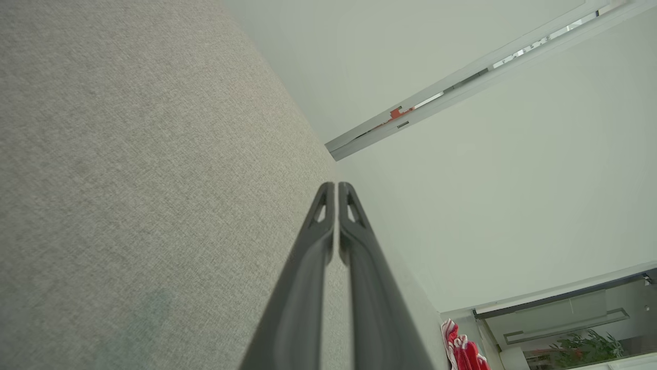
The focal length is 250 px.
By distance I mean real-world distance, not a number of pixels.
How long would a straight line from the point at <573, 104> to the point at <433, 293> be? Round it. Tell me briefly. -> Approximately 85 cm.
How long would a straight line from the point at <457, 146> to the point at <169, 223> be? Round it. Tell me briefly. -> Approximately 76 cm.
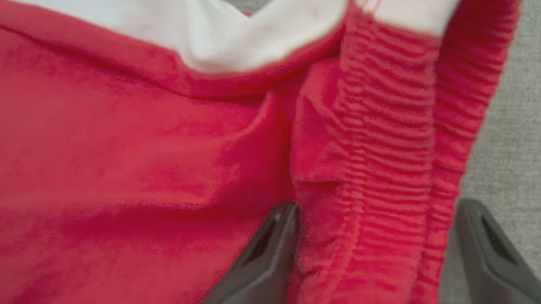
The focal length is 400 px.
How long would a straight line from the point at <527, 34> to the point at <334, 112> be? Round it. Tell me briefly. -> Approximately 9 cm.
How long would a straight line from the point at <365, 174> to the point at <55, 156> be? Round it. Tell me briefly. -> Approximately 9 cm.
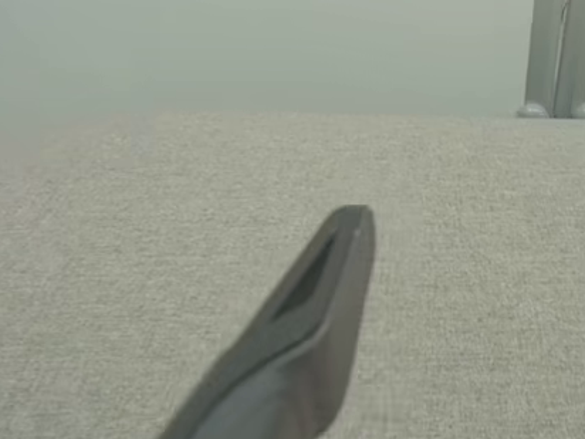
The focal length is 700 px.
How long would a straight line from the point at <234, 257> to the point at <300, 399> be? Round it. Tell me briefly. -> Approximately 24 cm.
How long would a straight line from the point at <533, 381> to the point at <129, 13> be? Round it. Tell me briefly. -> Approximately 63 cm.
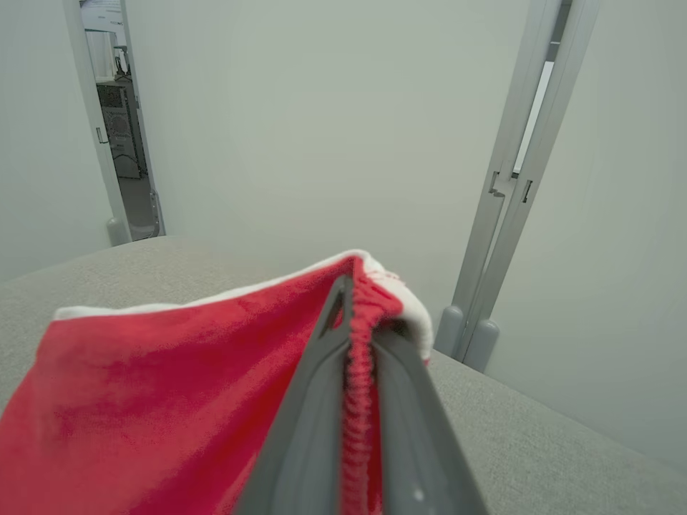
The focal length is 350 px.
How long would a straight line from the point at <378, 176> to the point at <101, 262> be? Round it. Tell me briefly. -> Approximately 46 cm.
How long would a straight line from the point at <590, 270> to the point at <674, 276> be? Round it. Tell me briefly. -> Approximately 10 cm.
